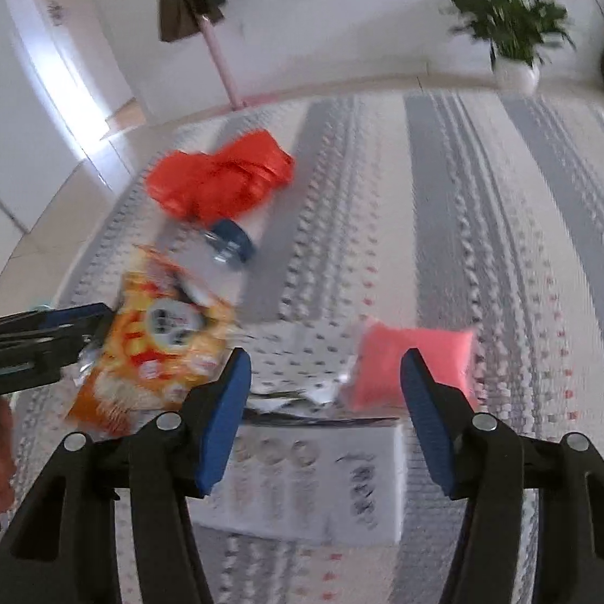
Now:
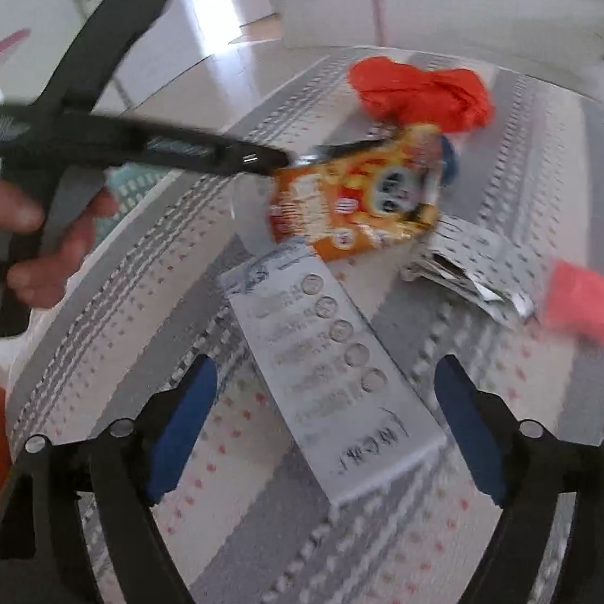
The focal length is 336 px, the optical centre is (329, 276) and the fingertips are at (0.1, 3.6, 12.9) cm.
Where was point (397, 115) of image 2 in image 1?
[196, 213]
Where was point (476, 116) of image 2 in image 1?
[265, 183]
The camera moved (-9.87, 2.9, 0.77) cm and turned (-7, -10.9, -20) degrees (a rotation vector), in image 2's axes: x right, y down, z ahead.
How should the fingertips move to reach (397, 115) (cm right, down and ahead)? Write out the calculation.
Same point in image 1: (196, 213)
Lens distortion: too large to triangulate
Depth ≈ 28.3 cm
Right of the camera ≈ 6.4 cm
Down from the camera ≈ -15.0 cm
Offset = (right, down, depth) − fingertips = (6.4, -15.0, 28.3) − (0.1, 3.6, 12.9) = (6.3, -18.6, 15.4) cm
Is that point where the fingertips would close? no
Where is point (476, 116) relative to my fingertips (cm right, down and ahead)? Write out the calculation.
Same point in image 1: (265, 183)
Lens distortion: too large to triangulate
Depth ≈ 25.6 cm
Right of the camera ≈ 13.2 cm
Down from the camera ≈ -14.4 cm
Offset = (right, down, depth) − fingertips = (13.2, -14.4, 25.6) − (0.1, 3.6, 12.9) = (13.1, -18.0, 12.7) cm
Is that point where the fingertips would close? no
